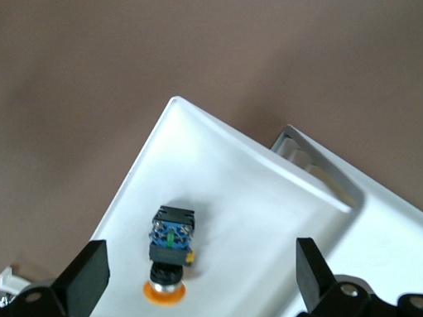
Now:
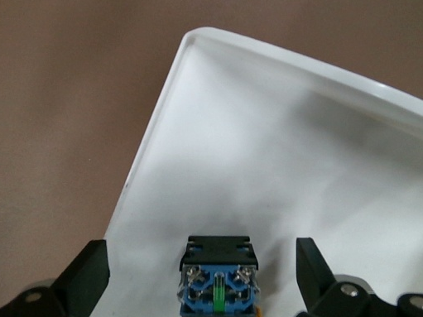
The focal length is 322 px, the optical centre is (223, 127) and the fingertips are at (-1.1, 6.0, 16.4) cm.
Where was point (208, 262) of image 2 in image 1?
[167, 220]
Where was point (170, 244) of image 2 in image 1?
[150, 207]
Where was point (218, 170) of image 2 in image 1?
[182, 170]
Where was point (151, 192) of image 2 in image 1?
[143, 177]
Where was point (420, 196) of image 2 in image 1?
[295, 204]
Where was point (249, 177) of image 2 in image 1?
[199, 179]
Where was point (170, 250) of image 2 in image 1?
[150, 210]
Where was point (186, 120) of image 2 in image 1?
[168, 141]
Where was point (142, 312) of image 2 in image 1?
[129, 241]
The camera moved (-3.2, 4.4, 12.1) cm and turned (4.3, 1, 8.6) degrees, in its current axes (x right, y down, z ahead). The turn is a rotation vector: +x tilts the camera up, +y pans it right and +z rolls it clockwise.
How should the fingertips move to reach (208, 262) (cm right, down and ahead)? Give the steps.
Match in image 1: (167, 220)
Lens distortion: small
Without the rotation = (167, 220) rotated by (-4.3, -1, -8.6) degrees = (176, 255)
Shift in x = 176 − 208 = -32 px
Pixels from centre = 176 − 223 = -47 px
Depth = (focal length × move right − pixels from centre × move ahead) / shift = (322 × (-3.2) − (-47) × 12.1) / (-32) = (-1030.4 − (-568.7)) / (-32) = -461.7 / (-32) = 14.4 cm
Right of the camera = (x − centre x) × depth / focal length = (208 − 223) × 14.4 / 322 = -0.7 cm
Down from the camera = (y − centre y) × depth / focal length = (262 − 127) × 14.4 / 322 = 6.0 cm
From the fingertips = (right, down, depth) − fingertips = (-0.7, 6.0, 14.4) − (-1.1, 6.0, 16.4) = (0.4, 0.0, -2.0) cm
Is that point where the fingertips would close? yes
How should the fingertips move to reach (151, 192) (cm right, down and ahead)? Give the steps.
Match in image 1: (143, 177)
Lens distortion: small
Without the rotation = (143, 177) rotated by (-4.3, -1, -8.6) degrees = (146, 214)
Shift in y = 214 − 192 = 22 px
Pixels from centre = 214 − 127 = 87 px
Depth = (focal length × move down − pixels from centre × move ahead) / shift = (322 × 4.4 − 87 × 12.1) / 22 = (1416.8 − 1052.7) / 22 = 364.1 / 22 = 16.6 cm
Right of the camera = (x − centre x) × depth / focal length = (151 − 223) × 16.6 / 322 = -3.7 cm
Down from the camera = (y − centre y) × depth / focal length = (192 − 127) × 16.6 / 322 = 3.4 cm
From the fingertips = (right, down, depth) − fingertips = (-3.7, 3.4, 16.6) − (-1.1, 6.0, 16.4) = (-2.6, -2.6, 0.2) cm
Is that point where the fingertips would close? no
